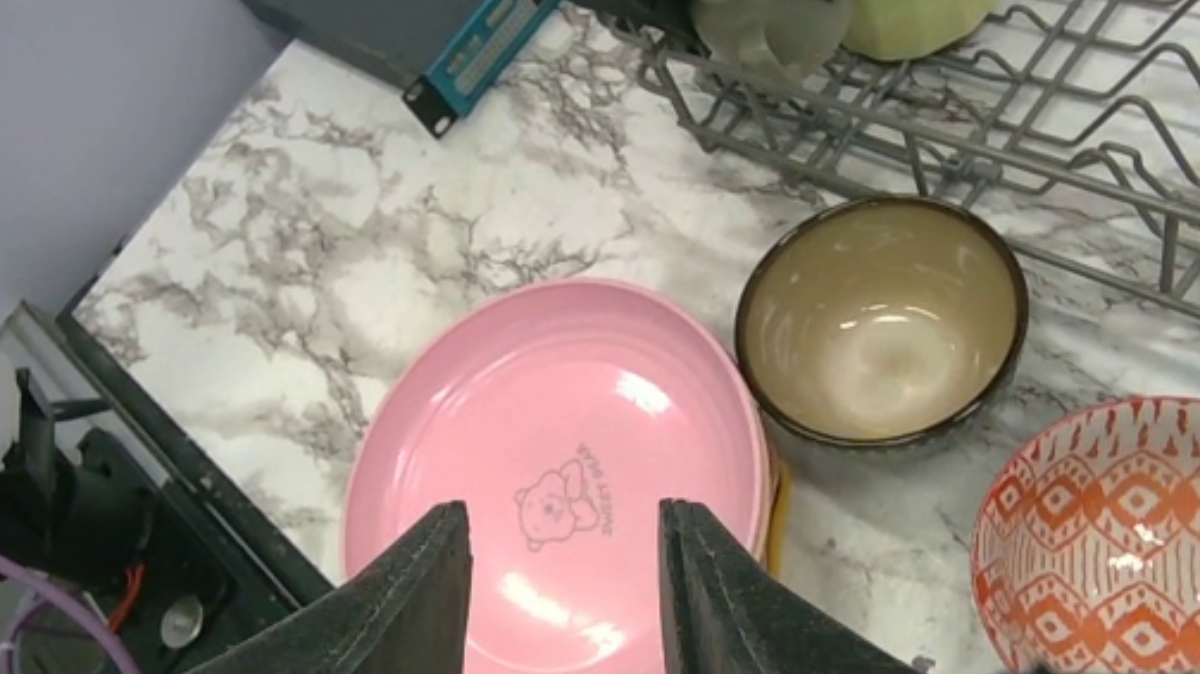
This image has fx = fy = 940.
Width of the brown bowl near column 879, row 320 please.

0.111 meters

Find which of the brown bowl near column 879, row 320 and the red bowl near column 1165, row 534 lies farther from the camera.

The brown bowl

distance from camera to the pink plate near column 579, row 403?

0.419 meters

